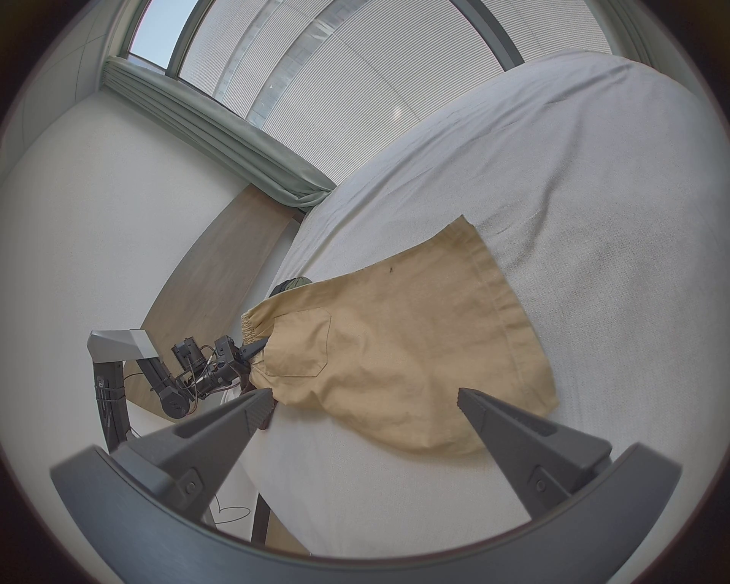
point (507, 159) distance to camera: 9.9 in
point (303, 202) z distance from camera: 48.7 in
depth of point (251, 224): 42.8 in
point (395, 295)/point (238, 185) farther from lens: point (238, 185)
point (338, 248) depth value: 22.4 in
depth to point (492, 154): 11.1 in
